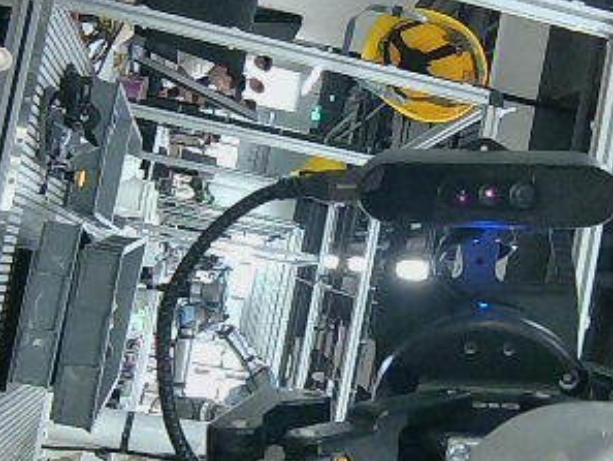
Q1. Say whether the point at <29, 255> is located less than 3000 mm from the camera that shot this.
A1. Yes

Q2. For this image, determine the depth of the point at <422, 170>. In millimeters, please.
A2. 321

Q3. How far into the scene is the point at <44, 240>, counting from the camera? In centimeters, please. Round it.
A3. 196

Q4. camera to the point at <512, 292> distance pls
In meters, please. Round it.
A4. 0.32

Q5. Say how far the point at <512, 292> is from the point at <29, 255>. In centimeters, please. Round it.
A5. 178

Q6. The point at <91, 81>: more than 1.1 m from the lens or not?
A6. Yes

